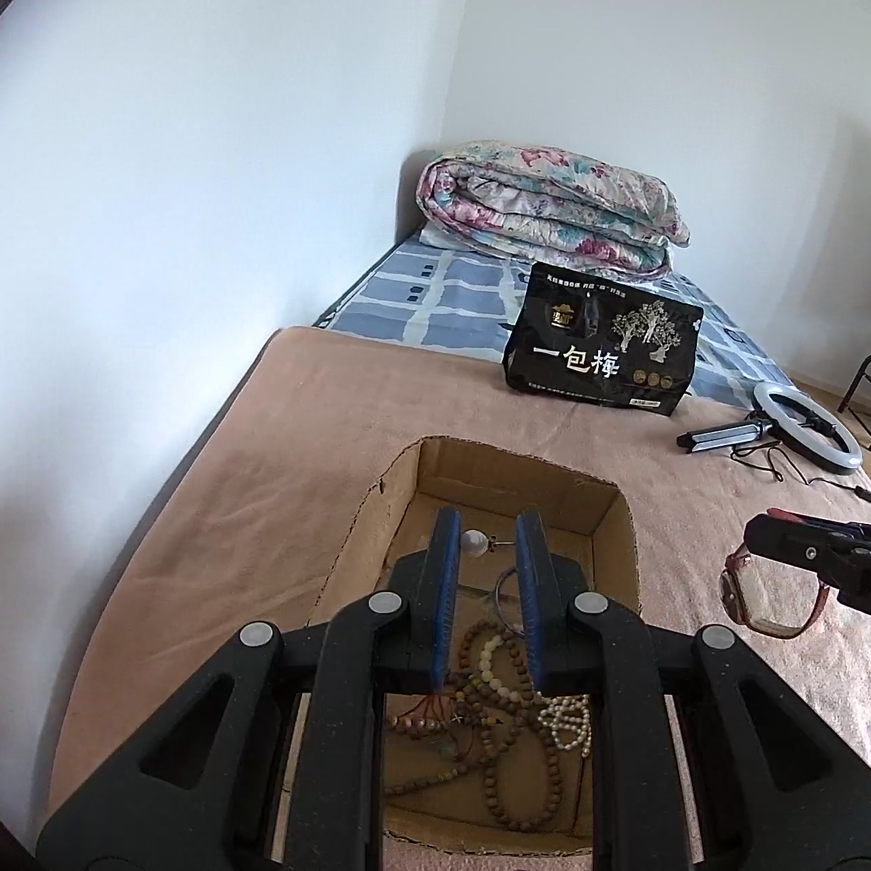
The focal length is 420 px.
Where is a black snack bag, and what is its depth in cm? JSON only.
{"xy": [586, 337], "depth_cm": 47.6}
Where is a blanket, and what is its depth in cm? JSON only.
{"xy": [526, 203], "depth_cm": 97.7}
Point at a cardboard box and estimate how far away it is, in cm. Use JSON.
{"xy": [492, 485], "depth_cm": 33.0}
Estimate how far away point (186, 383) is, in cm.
31.5
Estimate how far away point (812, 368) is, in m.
1.681
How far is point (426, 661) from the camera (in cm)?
6.2
